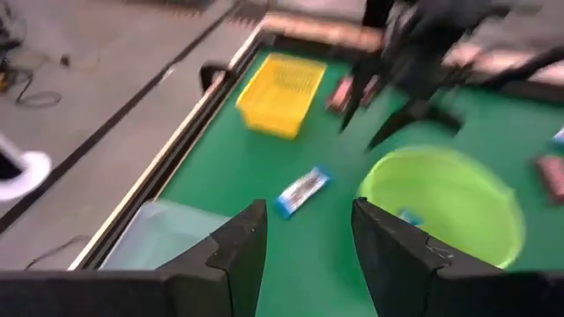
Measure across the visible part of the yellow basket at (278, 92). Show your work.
Actual size ≈ 12.0 cm
Opposite edges: (250, 80), (309, 106)
Apparent size = √((309 - 250)² + (106 - 80)²) = 64 px
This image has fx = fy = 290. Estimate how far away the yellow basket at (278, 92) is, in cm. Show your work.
Distance = focal length × actual size / apparent size = 290 × 12.0 / 64 = 54.4 cm
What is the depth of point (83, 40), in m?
2.334
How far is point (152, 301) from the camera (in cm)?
3.6
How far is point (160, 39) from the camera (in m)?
2.367
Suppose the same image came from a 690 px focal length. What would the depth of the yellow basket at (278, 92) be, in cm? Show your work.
Distance = focal length × actual size / apparent size = 690 × 12.0 / 64 = 129.4 cm
